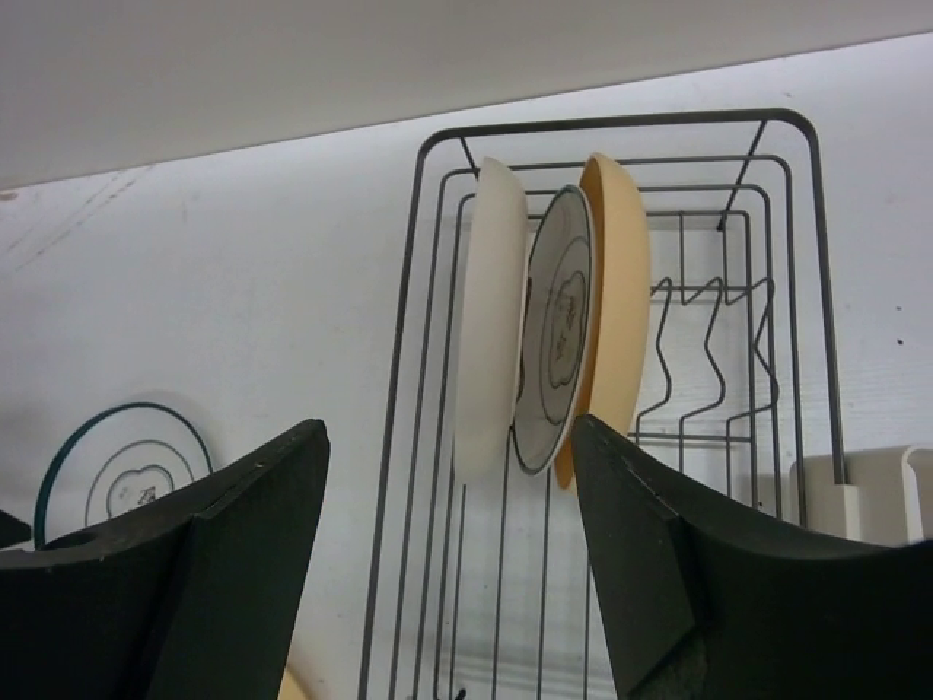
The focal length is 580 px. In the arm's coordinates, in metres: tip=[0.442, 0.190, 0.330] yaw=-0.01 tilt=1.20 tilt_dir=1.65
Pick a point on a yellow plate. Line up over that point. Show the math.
Yellow plate: pixel (623, 251)
Where the gripper would land: (556, 499)
Gap right in the image ≈ 0.054 m
Gap up in the image ≈ 0.095 m
Image right, in the arm's axes = (cos(yaw), sin(yaw)) = (cos(-0.01), sin(-0.01)) = (1.000, -0.010)
Image up, in the arm's axes = (-sin(yaw), cos(yaw)) = (0.010, 1.000)
Move = gap right * image right + gap up * image up = 0.054 * (1.000, -0.010) + 0.095 * (0.010, 1.000) = (0.055, 0.094) m
New position = tip + move = (0.442, 0.190) + (0.055, 0.094) = (0.497, 0.284) m
Distance to move = sqrt(0.055^2 + 0.094^2) = 0.109 m
Lined up before the move (within 0.02 m)? 0.109 >= 0.02, so no
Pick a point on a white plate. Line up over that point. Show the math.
White plate: pixel (497, 254)
Where the gripper would land: (556, 499)
Gap right in the image ≈ -0.003 m
Gap up in the image ≈ 0.101 m
Image right, in the arm's axes = (cos(yaw), sin(yaw)) = (cos(-0.01), sin(-0.01)) = (1.000, -0.010)
Image up, in the arm's axes = (-sin(yaw), cos(yaw)) = (0.010, 1.000)
Move = gap right * image right + gap up * image up = -0.003 * (1.000, -0.010) + 0.101 * (0.010, 1.000) = (-0.002, 0.101) m
New position = tip + move = (0.442, 0.190) + (-0.002, 0.101) = (0.440, 0.291) m
Distance to move = sqrt((-0.002)^2 + 0.101^2) = 0.101 m
Lined up before the move (within 0.02 m)? 0.101 >= 0.02, so no
